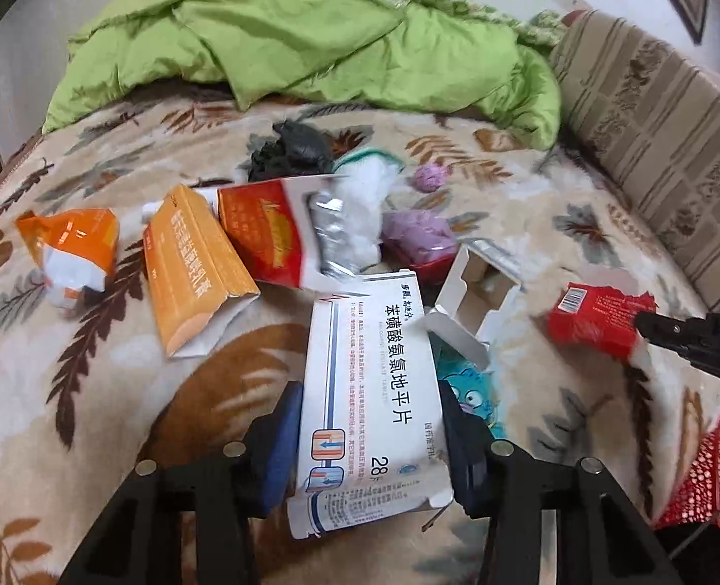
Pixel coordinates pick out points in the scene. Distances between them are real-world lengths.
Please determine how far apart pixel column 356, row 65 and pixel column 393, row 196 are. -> ~0.352 m.
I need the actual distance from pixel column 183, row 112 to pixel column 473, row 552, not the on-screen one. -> ~0.550 m.
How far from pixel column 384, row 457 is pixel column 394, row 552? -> ~0.056 m.
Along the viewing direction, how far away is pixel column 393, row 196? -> ~0.276 m.
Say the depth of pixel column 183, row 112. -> ~0.346 m.
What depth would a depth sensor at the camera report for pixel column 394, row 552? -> ~0.096 m.
